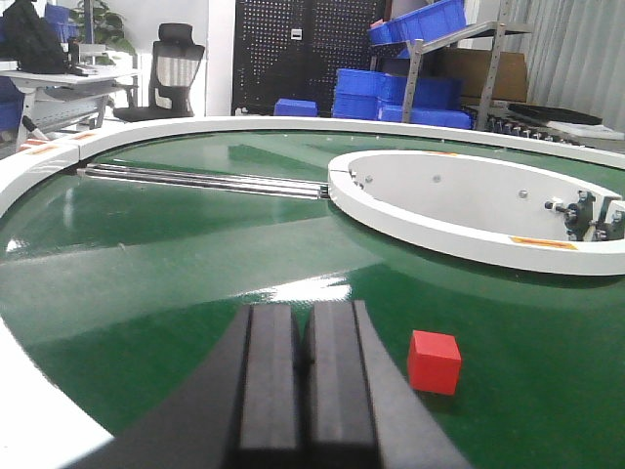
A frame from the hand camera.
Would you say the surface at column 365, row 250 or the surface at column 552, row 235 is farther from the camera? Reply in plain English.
Probably the surface at column 552, row 235.

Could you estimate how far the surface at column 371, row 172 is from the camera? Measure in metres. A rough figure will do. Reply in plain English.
I'd estimate 1.14m.

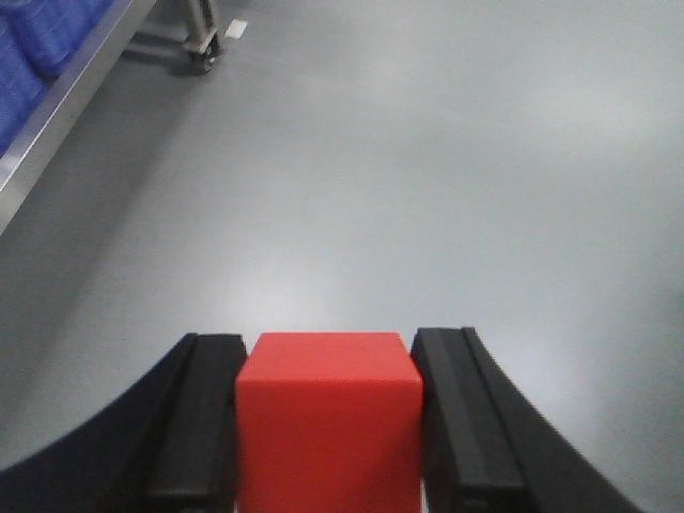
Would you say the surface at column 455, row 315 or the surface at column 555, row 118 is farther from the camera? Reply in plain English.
Probably the surface at column 555, row 118.

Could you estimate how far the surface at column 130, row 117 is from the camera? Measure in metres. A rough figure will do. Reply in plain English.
I'd estimate 1.44m.

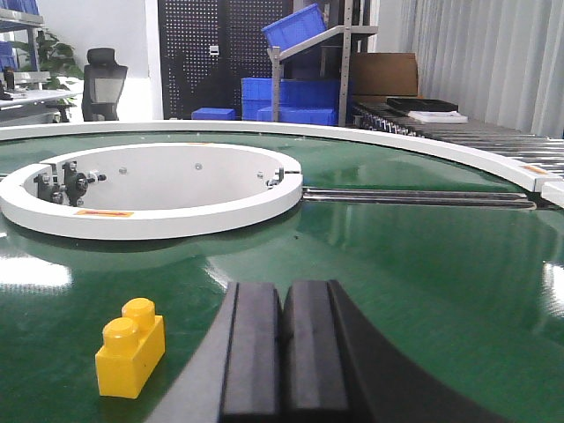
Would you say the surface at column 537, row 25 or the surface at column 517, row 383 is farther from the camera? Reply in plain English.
Probably the surface at column 537, row 25.

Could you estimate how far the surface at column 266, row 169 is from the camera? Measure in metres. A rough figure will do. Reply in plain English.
I'd estimate 1.09m.

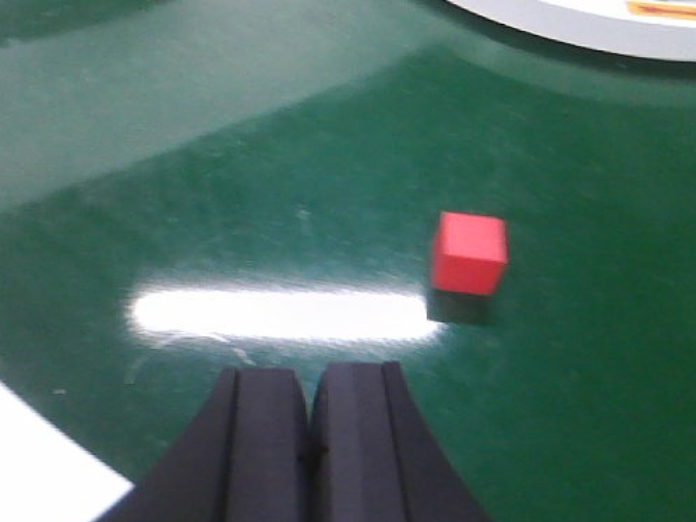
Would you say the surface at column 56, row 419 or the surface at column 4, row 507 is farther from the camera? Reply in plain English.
Probably the surface at column 56, row 419.

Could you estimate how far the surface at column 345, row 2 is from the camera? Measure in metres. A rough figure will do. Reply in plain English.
I'd estimate 0.63m.

